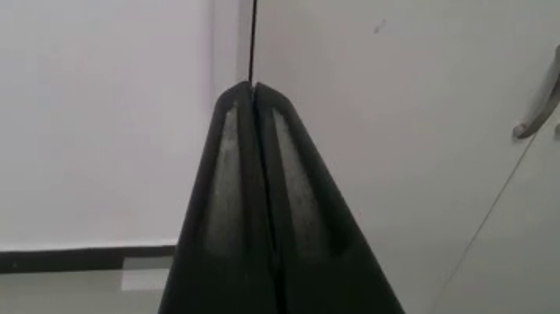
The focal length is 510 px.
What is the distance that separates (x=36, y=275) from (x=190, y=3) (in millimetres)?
691

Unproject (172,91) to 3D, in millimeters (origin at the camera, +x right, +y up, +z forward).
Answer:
(-163, 99, 750)

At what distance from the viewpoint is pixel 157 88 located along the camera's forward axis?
0.74m

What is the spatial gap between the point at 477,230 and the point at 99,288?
0.74 metres

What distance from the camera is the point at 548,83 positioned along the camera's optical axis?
456 millimetres

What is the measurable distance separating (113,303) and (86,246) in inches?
5.03

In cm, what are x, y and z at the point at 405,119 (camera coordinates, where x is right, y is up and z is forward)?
(10.6, 3.3, 45.5)

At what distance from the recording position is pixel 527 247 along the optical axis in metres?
0.65

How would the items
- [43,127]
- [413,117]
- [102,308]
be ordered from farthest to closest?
[102,308], [43,127], [413,117]

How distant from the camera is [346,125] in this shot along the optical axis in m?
0.45

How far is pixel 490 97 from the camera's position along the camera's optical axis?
455 millimetres

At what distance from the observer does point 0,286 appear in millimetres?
983

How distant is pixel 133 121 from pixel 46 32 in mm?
193

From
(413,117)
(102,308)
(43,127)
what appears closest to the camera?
(413,117)

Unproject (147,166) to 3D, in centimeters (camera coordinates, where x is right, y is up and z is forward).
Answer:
(-22.9, -1.7, 85.6)

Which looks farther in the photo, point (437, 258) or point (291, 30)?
point (437, 258)

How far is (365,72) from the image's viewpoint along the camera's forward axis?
0.41 m

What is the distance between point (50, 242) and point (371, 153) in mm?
743

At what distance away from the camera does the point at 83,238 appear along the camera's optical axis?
0.97 meters

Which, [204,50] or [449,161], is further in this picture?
[204,50]

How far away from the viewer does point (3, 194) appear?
851 mm

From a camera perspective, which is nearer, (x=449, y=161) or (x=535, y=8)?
(x=535, y=8)

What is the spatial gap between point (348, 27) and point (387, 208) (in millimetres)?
235
